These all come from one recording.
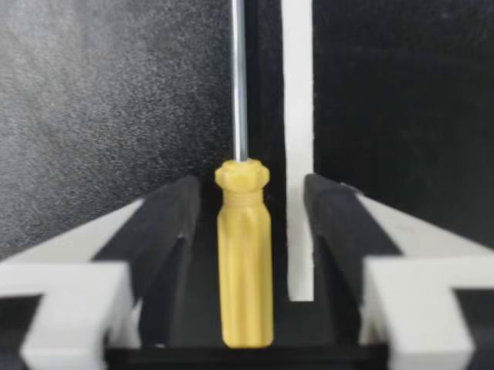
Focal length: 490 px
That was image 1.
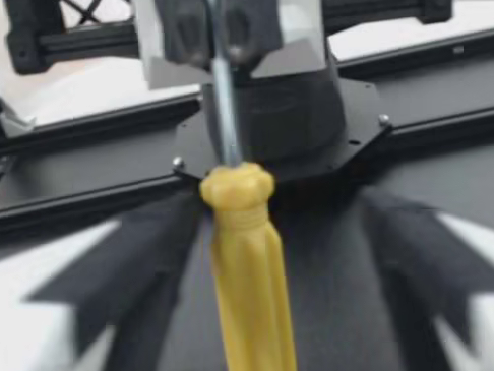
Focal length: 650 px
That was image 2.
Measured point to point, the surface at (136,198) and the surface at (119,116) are 183 mm apart.
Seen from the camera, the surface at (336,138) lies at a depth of 578 mm.
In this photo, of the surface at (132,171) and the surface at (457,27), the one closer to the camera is the surface at (132,171).
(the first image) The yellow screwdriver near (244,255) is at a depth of 142 mm.
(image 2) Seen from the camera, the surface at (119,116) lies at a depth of 760 mm.
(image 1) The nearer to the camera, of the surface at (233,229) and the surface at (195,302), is the surface at (233,229).
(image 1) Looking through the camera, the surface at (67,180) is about 172 mm away.
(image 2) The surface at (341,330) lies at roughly 412 mm from the camera.
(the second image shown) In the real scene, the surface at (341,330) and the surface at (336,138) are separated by 215 mm, point to point.
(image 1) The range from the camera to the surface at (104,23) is 158 mm.
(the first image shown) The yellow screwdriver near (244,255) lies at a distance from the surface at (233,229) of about 8 mm.
